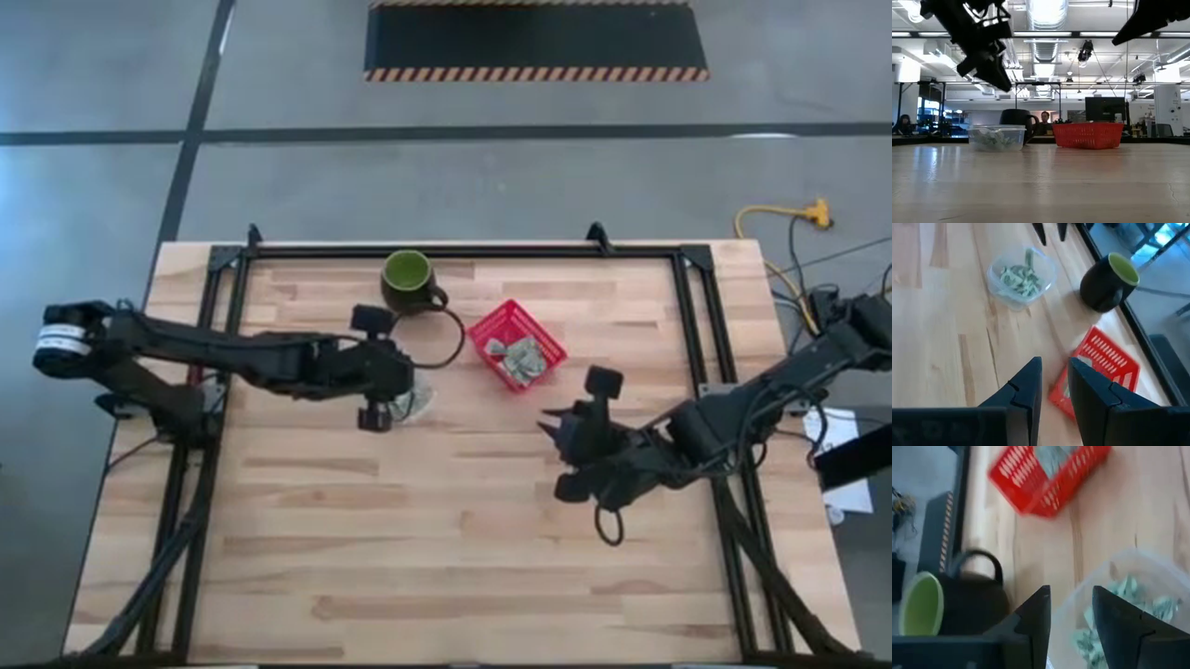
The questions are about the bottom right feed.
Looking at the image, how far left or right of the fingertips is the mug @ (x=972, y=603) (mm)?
102 to the left
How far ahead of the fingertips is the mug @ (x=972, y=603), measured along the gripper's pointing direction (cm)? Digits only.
9.7
